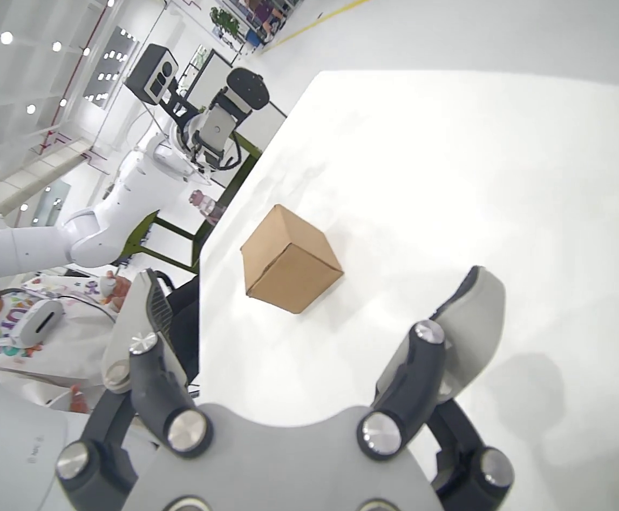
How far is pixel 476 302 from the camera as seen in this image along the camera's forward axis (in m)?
0.083

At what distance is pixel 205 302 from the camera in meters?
0.590

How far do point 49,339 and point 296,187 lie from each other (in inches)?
34.02

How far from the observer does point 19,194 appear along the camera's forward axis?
4.113 metres

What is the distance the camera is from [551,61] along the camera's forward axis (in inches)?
31.01

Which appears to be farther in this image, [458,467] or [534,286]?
[534,286]

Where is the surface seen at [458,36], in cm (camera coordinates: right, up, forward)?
(67.1, 97.8, 108.6)

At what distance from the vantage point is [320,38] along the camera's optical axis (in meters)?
2.360

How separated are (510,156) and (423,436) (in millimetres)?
221

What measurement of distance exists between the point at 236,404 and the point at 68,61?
7.558m

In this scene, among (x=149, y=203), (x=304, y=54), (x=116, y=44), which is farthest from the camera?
(x=116, y=44)

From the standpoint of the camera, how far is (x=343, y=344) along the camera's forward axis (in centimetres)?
25.7

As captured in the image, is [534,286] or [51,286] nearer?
[534,286]

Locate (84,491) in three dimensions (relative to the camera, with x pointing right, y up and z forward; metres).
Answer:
(-0.050, -0.053, 0.049)

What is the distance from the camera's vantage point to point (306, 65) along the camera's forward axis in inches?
90.65

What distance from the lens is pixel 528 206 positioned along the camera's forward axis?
0.593 ft

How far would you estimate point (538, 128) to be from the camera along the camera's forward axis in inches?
7.62

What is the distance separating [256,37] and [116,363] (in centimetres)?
527.1

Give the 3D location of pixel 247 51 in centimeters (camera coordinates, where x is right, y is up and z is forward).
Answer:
(-108.3, 360.1, 429.3)

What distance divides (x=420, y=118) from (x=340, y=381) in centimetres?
30.1

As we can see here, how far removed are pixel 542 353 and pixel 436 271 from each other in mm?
88

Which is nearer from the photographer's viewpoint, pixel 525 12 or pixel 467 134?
pixel 467 134

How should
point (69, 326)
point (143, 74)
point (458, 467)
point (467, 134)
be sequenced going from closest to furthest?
point (458, 467), point (467, 134), point (143, 74), point (69, 326)
